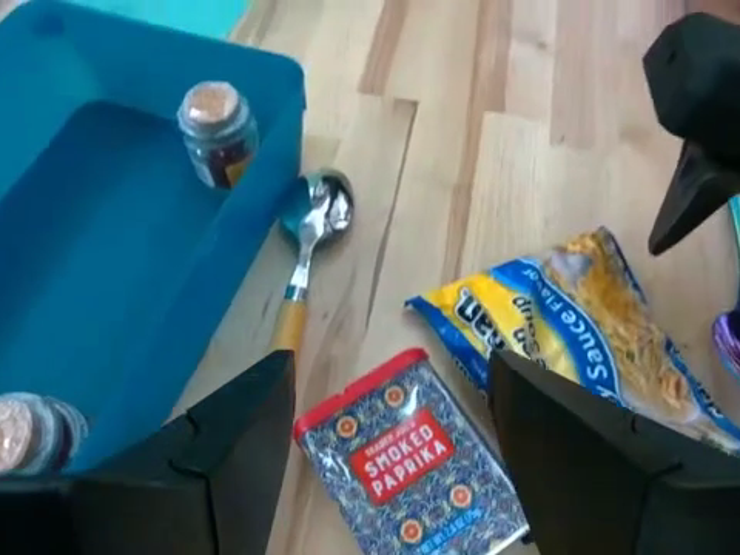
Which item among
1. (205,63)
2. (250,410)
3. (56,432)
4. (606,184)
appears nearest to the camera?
(250,410)

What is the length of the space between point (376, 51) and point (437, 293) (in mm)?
209

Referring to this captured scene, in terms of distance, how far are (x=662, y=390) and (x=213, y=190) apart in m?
0.261

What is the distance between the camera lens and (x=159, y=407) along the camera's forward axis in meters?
0.225

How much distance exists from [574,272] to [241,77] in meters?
0.207

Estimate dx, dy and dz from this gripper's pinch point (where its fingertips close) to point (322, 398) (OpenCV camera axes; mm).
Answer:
(-29, 40, 137)

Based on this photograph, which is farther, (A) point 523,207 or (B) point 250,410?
(A) point 523,207

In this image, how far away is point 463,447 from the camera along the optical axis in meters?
0.195

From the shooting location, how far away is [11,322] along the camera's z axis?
26.3 cm

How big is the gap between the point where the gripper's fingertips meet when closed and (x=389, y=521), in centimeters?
10.2

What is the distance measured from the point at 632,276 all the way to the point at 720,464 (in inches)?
8.62

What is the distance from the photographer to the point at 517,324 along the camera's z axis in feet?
0.721

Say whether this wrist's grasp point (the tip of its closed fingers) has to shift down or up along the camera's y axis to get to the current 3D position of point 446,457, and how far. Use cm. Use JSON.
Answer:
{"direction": "down", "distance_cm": 4.9}

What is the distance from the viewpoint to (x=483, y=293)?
234 millimetres

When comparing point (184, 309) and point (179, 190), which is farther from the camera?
point (179, 190)

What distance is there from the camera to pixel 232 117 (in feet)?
0.840

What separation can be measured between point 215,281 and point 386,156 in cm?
14.2

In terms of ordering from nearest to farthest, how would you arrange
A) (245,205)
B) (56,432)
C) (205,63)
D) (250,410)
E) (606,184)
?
(250,410) < (56,432) < (245,205) < (205,63) < (606,184)

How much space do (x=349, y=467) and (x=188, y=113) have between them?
0.191m

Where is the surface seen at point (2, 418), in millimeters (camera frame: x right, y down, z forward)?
(-139, 53, 181)

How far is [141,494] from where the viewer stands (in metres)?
0.041

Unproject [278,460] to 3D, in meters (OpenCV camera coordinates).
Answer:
(-0.017, 0.033, 0.089)

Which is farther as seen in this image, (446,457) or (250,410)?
(446,457)

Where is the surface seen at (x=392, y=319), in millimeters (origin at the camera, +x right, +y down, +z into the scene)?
(12, 23, 267)

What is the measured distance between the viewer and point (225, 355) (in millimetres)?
257

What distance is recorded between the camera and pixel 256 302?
27.1 cm

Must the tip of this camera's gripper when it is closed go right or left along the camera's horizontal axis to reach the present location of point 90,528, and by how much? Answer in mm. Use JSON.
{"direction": "left", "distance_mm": 26}
